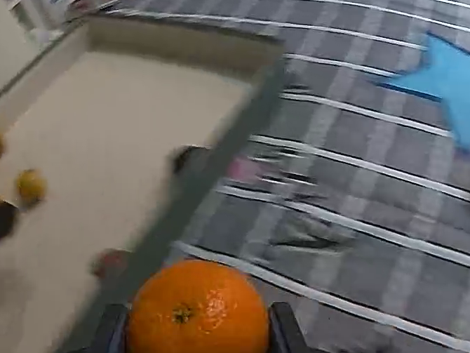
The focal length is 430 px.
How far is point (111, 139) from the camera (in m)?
0.30
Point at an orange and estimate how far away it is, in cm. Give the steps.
Location: (196, 318)
Endpoints: (127, 330), (268, 330)
Span in pixels = 268 - 127 = 141 px
Real span ≈ 3.5 cm
Depth = focal length × real span / span in pixels = 430 × 3.5 / 141 = 10.7 cm
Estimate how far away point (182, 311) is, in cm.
10.0
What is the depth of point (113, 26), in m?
0.35
